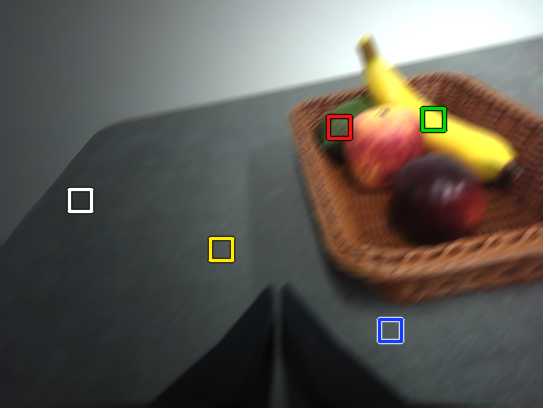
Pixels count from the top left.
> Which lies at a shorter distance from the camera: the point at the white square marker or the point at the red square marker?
the point at the red square marker
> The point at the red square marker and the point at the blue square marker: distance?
20.6 cm
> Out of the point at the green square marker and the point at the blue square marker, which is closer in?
the point at the blue square marker
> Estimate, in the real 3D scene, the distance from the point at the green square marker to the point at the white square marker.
40.5 cm
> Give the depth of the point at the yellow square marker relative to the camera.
33.9 cm
